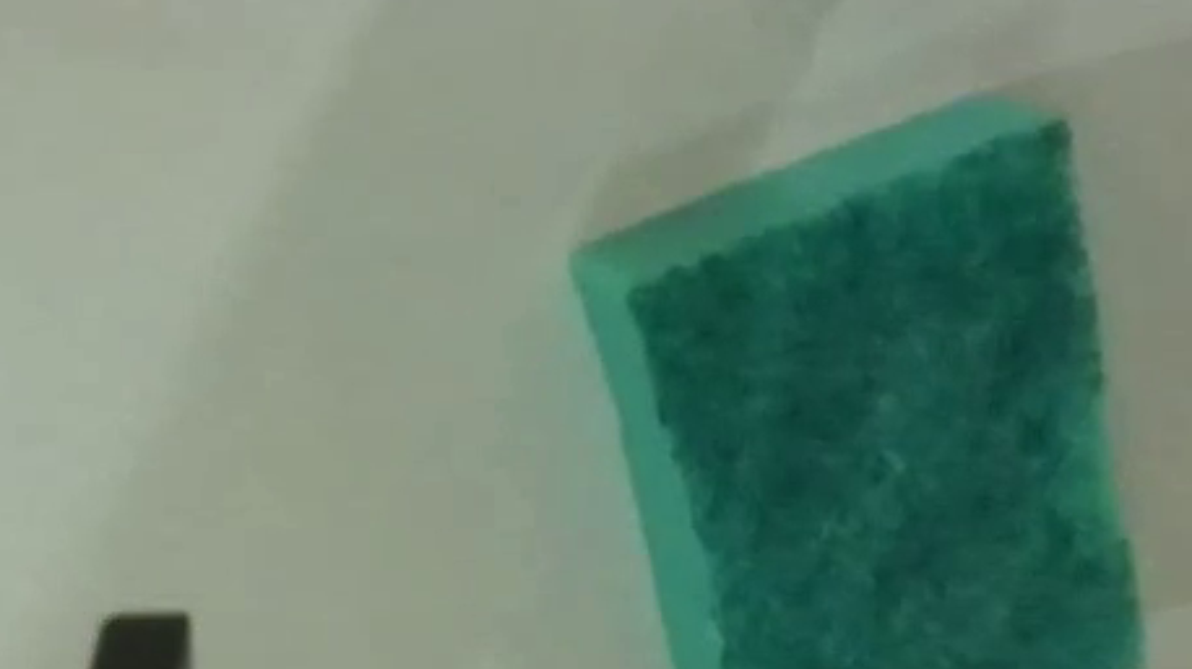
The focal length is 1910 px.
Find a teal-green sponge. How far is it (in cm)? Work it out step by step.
Position in the image: (841, 313)
Endpoints: (644, 525), (1101, 408)
Size in the image = √((1101 − 644)² + (525 − 408)²) = 472 px
Real size ≈ 6.1 cm
Depth = focal length × real size ÷ size in the image = 1910 × 6.1 ÷ 472 = 24.7 cm
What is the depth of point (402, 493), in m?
0.246
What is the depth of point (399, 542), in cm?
24.8
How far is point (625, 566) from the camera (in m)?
0.259
